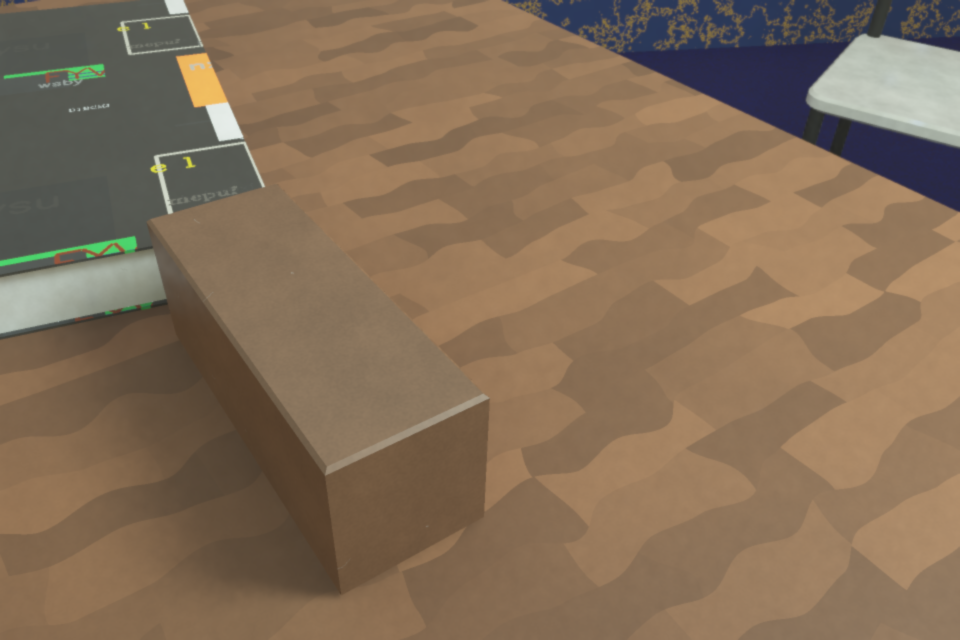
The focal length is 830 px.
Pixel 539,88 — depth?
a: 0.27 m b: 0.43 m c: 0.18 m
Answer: b: 0.43 m
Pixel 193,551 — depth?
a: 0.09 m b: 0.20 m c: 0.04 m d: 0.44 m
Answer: b: 0.20 m
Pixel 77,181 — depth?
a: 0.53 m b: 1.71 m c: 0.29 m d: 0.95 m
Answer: c: 0.29 m
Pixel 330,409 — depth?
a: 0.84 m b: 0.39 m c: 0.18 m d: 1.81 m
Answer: c: 0.18 m
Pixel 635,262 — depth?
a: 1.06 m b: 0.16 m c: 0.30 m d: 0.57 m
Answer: c: 0.30 m
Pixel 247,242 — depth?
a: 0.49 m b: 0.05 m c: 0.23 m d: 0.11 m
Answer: c: 0.23 m
